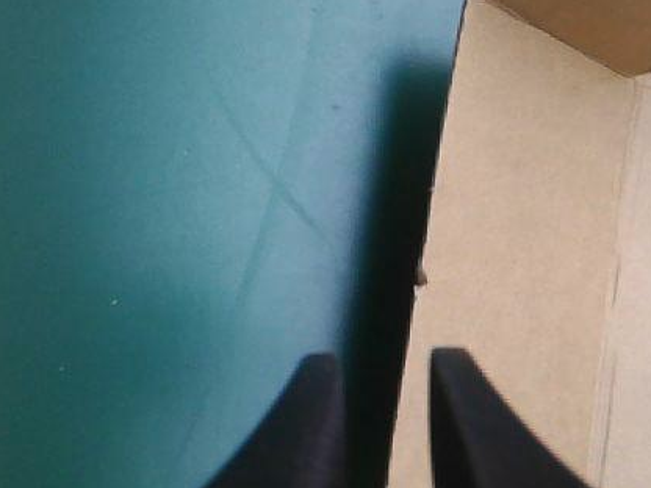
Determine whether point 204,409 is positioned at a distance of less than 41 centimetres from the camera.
Yes.
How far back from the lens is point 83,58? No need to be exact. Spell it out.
Twenty-four centimetres.
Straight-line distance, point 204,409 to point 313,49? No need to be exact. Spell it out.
Twelve centimetres.
